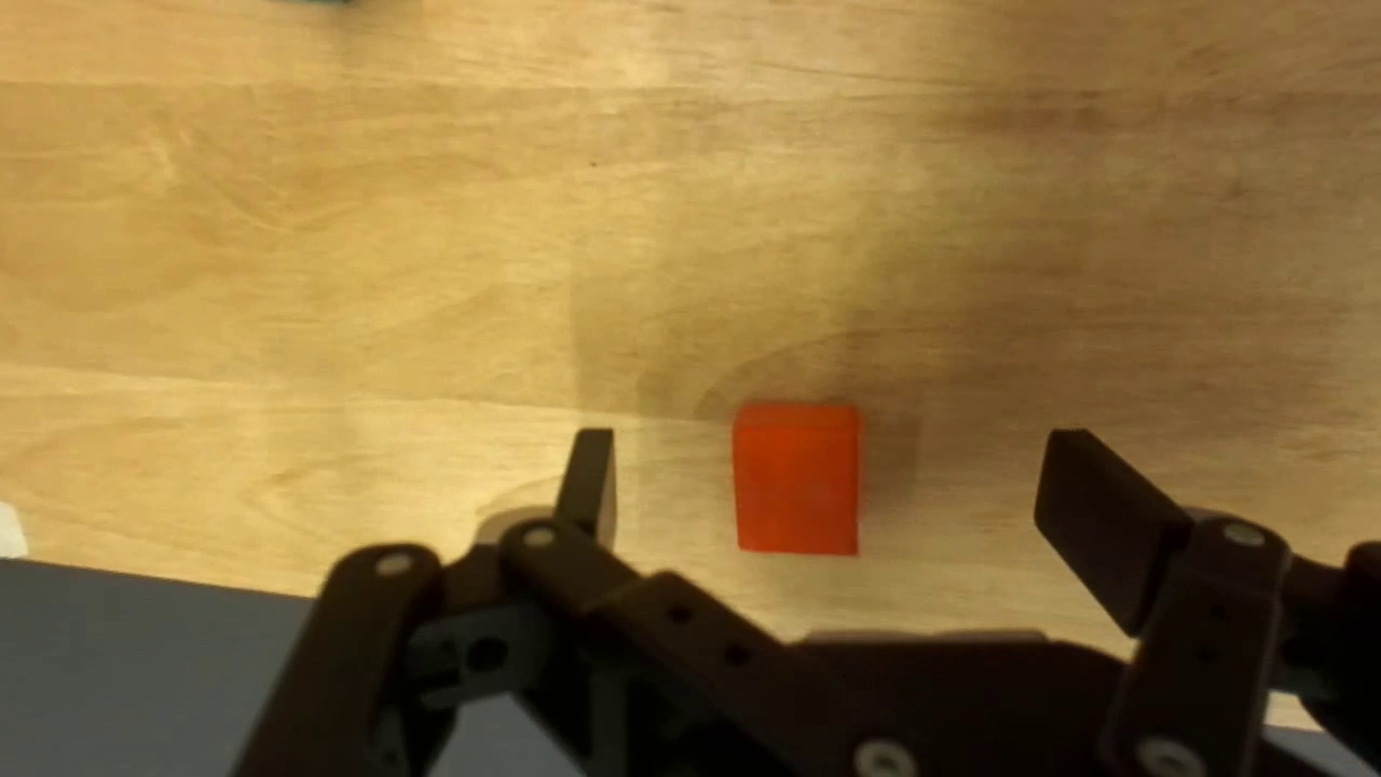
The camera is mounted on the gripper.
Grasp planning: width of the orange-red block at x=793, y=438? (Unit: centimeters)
Around 2.7 cm across.

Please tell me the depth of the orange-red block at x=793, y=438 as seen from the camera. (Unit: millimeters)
It's roughly 173 mm from the lens.

